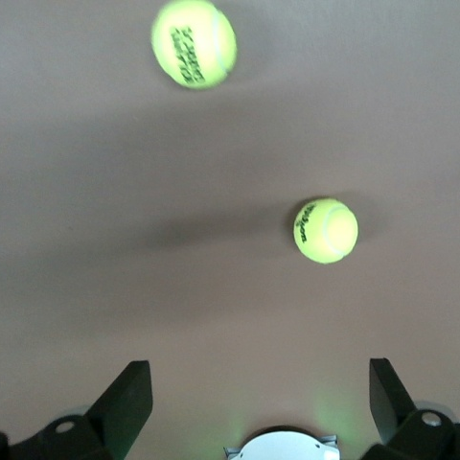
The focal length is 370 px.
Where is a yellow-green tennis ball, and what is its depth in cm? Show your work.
Pixel: (192, 37)
Edges: (151, 44), (236, 44)
Size in pixels = 236 - 151 = 85 px
Real size: about 6.9 cm
Distance = focal length * real size / size in pixels = 370 * 6.9 / 85 = 30.0 cm
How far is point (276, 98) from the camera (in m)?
0.367
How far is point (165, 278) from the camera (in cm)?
45.5
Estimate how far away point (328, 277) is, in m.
0.464
